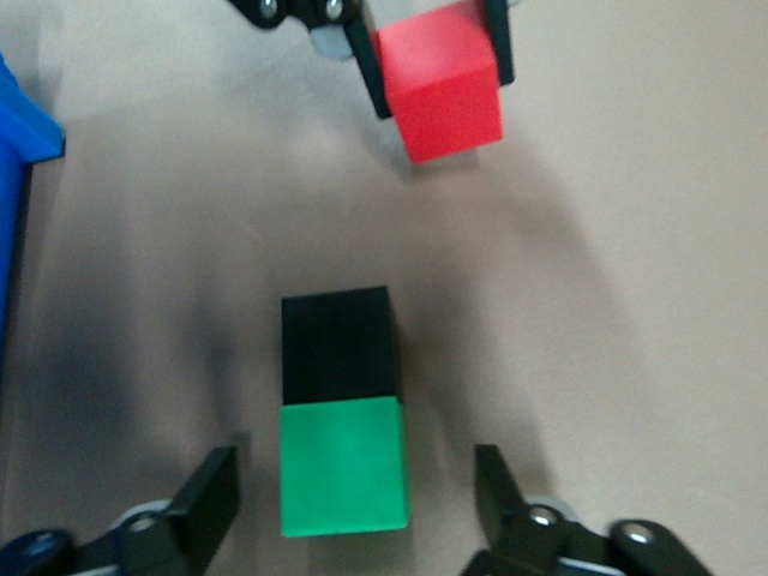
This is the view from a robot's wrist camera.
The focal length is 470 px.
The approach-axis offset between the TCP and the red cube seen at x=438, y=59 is 1.1 centimetres.
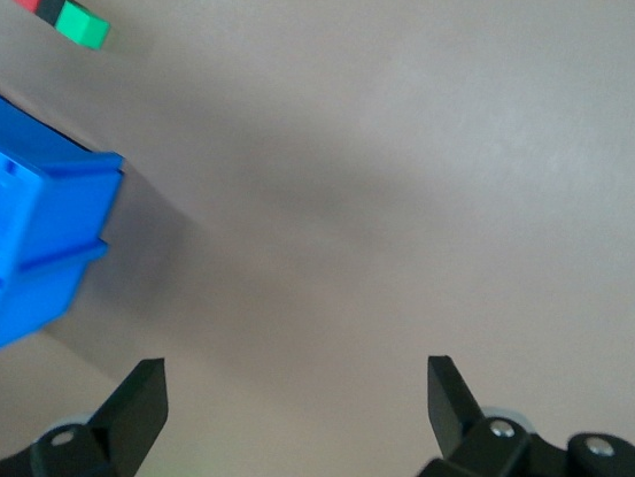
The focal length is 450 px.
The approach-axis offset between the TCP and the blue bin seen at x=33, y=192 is 26.1 centimetres.
